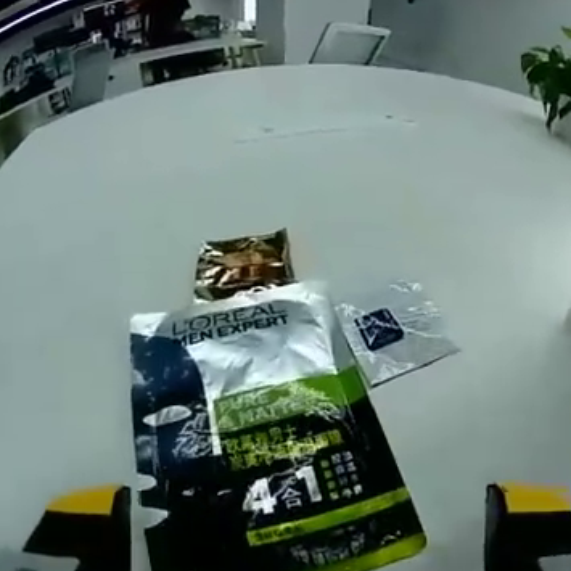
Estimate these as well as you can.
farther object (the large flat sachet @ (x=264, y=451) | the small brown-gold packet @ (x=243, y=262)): The small brown-gold packet
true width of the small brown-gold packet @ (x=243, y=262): 6.5 centimeters
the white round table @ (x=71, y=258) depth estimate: 22.8 centimeters
